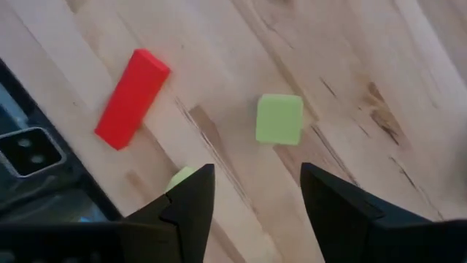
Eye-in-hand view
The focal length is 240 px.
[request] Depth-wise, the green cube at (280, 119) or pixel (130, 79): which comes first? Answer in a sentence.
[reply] Of the green cube at (280, 119) and pixel (130, 79), the lower depth value goes to the green cube at (280, 119).
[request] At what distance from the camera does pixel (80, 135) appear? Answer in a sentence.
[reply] Relative to the camera, pixel (80, 135) sits at a depth of 23.8 centimetres.
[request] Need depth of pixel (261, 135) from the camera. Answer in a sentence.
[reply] From the lens, pixel (261, 135) is about 16.6 centimetres away.
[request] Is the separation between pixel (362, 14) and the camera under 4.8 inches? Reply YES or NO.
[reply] NO
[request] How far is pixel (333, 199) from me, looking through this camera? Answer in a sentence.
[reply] The camera sees pixel (333, 199) at a depth of 7.4 centimetres.
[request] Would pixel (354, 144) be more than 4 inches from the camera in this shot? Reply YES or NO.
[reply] YES
